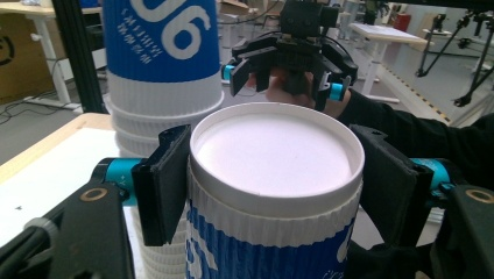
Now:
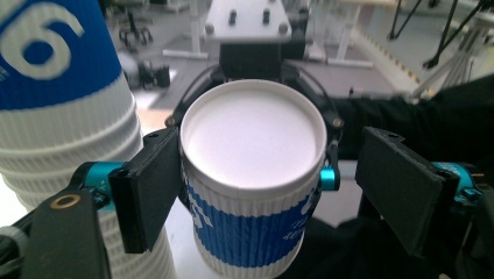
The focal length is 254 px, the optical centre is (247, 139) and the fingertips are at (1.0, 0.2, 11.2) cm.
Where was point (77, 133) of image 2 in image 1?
[177, 109]
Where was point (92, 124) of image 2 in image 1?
[189, 105]
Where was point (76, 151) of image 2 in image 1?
[174, 123]
